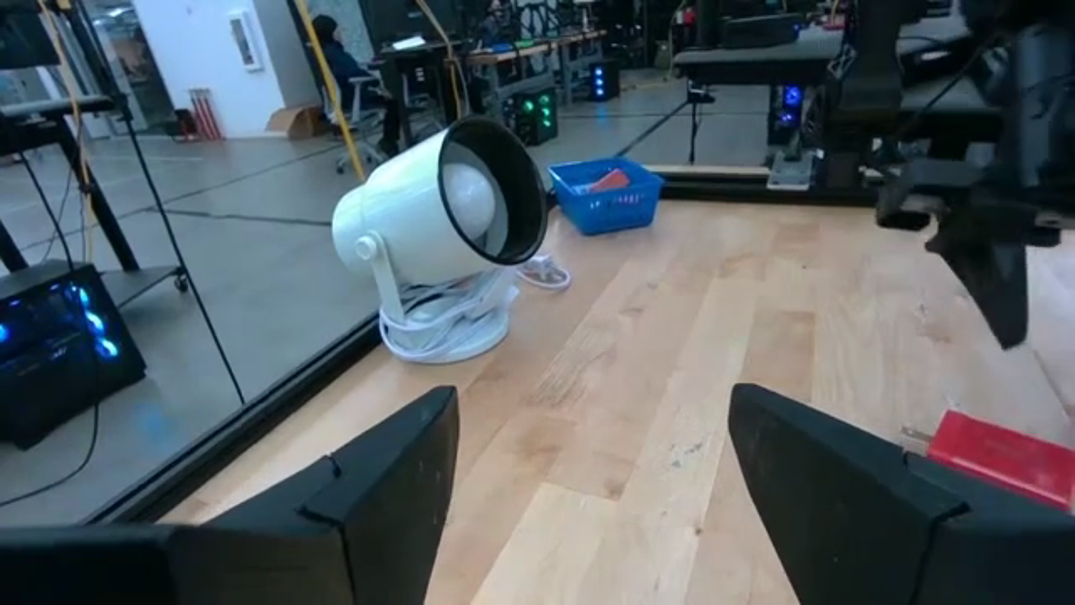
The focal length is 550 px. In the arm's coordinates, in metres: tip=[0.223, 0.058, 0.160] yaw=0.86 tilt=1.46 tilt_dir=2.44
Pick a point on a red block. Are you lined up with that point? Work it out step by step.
Red block: pixel (1020, 462)
Going straight down, the gripper lands: below the picture
Error right in the picture ≈ 0.214 m
Error up in the picture ≈ 0.115 m
Picture right, in the arm's axes = (cos(yaw), sin(yaw)) = (cos(0.86), sin(0.86)) = (0.652, 0.758)
Picture up, in the arm's axes = (-sin(yaw), cos(yaw)) = (-0.758, 0.652)
Move = error right × picture right + error up × picture up = 0.214 × (0.652, 0.758) + 0.115 × (-0.758, 0.652) = (0.052, 0.237) m
Goal = tip + move = (0.223, 0.058) + (0.052, 0.237) = (0.275, 0.295) m
Distance to move = √(0.052² + 0.237²) = 0.243 m
Lined up (within 0.02 m)? 0.243 ≥ 0.02, so no
